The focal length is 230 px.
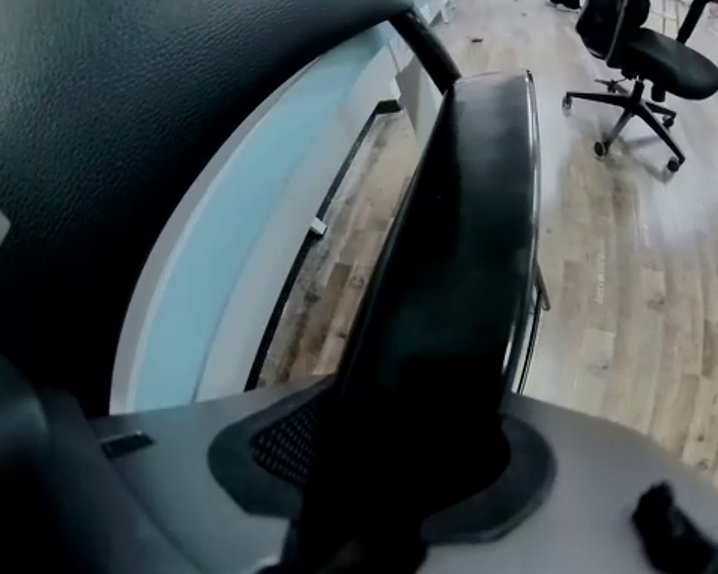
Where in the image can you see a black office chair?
[637,17]

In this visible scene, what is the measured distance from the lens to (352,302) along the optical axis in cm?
96.9

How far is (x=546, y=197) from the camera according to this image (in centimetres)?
66.9

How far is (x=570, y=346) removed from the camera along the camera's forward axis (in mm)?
524

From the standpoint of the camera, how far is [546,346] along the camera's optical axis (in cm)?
56.3

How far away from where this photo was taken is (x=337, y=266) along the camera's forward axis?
107.2cm

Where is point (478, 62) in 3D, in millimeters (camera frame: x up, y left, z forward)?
(1682, -870, 1094)

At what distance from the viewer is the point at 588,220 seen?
0.568m

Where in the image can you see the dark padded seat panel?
(473, 227)

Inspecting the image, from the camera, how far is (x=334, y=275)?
1.064 meters

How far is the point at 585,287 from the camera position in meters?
0.536
